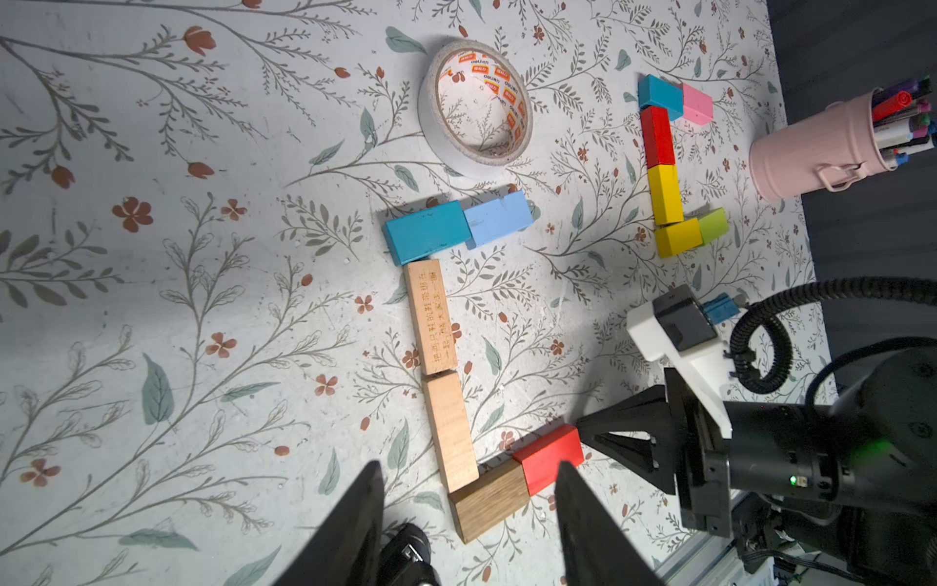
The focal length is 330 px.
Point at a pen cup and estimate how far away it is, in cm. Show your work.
Pixel: (821, 153)
Endpoints: (810, 117), (836, 191)
Size in the image = √((836 - 810)² + (191 - 117)²) = 78 px
Physical size ≈ 9.3 cm
Distance = focal length · physical size / size in the image = 330 · 9.3 / 78 = 39.3 cm
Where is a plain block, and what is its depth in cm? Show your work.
Pixel: (431, 230)
Endpoints: (388, 245), (464, 218)
Size in the image = √((464 - 388)² + (245 - 218)²) = 81 px
Physical size ≈ 6.0 cm
Distance = focal length · physical size / size in the image = 330 · 6.0 / 81 = 24.4 cm
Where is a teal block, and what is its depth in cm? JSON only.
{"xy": [655, 92], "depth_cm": 35.9}
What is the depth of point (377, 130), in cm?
23.6
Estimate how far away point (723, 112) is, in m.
0.446
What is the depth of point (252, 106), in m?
0.202
